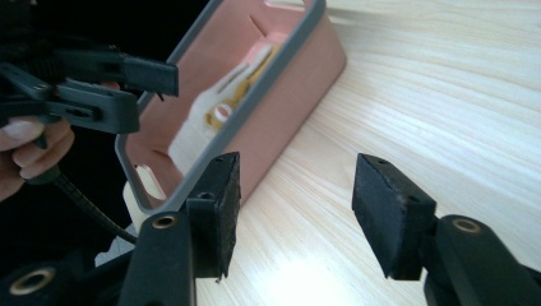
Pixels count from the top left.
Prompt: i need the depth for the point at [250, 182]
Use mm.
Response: 297 mm

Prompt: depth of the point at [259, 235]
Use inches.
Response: 11.1 in

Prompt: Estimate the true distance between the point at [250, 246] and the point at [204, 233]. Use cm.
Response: 22.4 cm

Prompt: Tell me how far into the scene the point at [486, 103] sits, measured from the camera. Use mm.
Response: 210 mm

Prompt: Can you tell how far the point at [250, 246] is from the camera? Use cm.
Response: 28.3 cm

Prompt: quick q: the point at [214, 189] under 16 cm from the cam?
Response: yes

